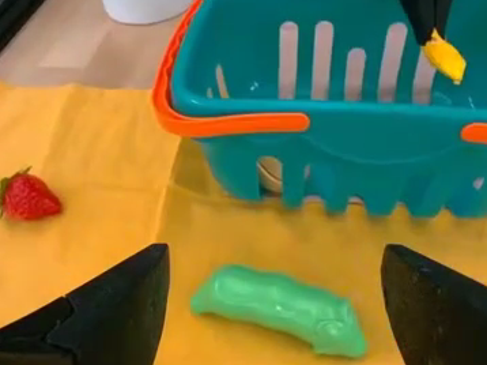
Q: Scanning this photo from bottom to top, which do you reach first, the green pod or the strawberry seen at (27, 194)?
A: the green pod
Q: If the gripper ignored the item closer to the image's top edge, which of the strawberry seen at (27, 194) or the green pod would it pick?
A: the green pod
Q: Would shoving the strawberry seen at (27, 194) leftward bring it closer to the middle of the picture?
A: no
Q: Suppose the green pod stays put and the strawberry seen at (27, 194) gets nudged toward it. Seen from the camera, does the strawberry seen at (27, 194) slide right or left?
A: right
